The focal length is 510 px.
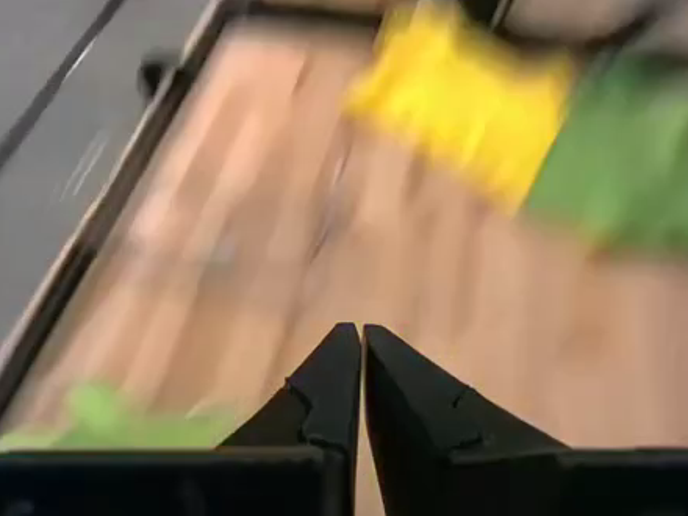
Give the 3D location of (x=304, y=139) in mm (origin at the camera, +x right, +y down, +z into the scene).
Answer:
(-46, -134, 574)

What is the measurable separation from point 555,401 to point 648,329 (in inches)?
4.27

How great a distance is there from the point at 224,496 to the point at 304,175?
1.735 feet

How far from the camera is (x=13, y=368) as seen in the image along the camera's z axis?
45.5 centimetres

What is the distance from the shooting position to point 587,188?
1.723ft

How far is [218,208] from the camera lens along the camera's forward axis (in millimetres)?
536

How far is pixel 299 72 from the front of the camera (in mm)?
622

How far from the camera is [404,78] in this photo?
23.70 inches

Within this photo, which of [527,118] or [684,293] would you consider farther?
[527,118]

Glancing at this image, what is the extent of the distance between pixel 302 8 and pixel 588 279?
49.2cm

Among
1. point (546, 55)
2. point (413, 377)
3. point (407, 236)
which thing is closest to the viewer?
point (413, 377)

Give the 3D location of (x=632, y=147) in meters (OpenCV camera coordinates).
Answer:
(0.301, -0.115, 0.545)

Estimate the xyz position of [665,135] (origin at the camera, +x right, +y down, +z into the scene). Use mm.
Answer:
(337, -129, 549)

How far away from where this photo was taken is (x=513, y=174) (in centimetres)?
53.6

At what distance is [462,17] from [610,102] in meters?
0.203

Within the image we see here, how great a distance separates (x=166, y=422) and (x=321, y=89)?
0.407m

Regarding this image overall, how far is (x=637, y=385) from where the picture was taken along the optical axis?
0.437 m

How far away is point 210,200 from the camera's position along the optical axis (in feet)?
1.775

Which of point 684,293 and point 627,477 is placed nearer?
point 627,477

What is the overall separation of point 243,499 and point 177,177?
22.15 inches

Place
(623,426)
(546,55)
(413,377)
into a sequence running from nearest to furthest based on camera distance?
1. (413,377)
2. (623,426)
3. (546,55)

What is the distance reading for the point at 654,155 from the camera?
0.539 metres
